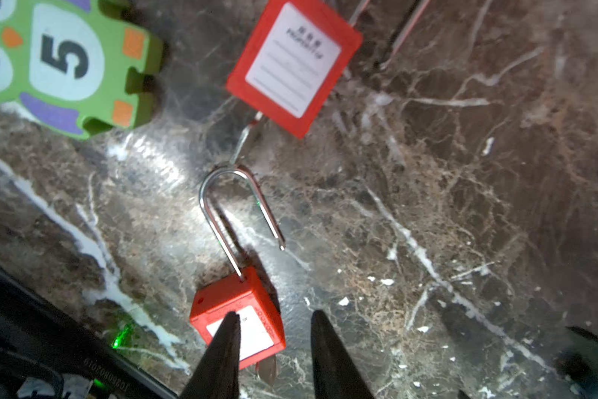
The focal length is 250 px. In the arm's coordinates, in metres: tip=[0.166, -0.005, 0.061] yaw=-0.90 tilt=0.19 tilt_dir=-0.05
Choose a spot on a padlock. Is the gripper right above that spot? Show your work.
Padlock: pixel (232, 294)
Going straight down, the gripper lands at: (258, 241)
Offset right in the image ≈ -0.016 m
Offset up in the image ≈ -0.019 m
Image right, in the arm's axes = (cos(yaw), sin(yaw)) = (cos(-0.90), sin(-0.90)) = (0.622, -0.783)
Image up, in the arm's axes = (-sin(yaw), cos(yaw)) = (0.783, 0.622)
Move = offset right × image right + offset up × image up = -0.016 × (0.622, -0.783) + (-0.019) × (0.783, 0.622) = (-0.025, 0.001) m
New position = tip + move = (0.166, -0.005) + (-0.025, 0.001) = (0.141, -0.004) m
Length of the move = √((-0.025)² + 0.001²) = 0.025 m
Lined up (within 0.02 m)? 0.025 ≥ 0.02, so no
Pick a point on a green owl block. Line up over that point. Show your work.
Green owl block: pixel (41, 48)
Going straight down, the gripper lands at: (258, 241)
Offset right in the image ≈ -0.078 m
Offset up in the image ≈ 0.091 m
Image right, in the arm's axes = (cos(yaw), sin(yaw)) = (cos(-0.90), sin(-0.90)) = (0.622, -0.783)
Image up, in the arm's axes = (-sin(yaw), cos(yaw)) = (0.783, 0.622)
Move = offset right × image right + offset up × image up = -0.078 × (0.622, -0.783) + 0.091 × (0.783, 0.622) = (0.023, 0.118) m
New position = tip + move = (0.166, -0.005) + (0.023, 0.118) = (0.189, 0.113) m
Length of the move = √(0.023² + 0.118²) = 0.120 m
Lined up to begin with (within 0.02 m)? 0.120 ≥ 0.02, so no
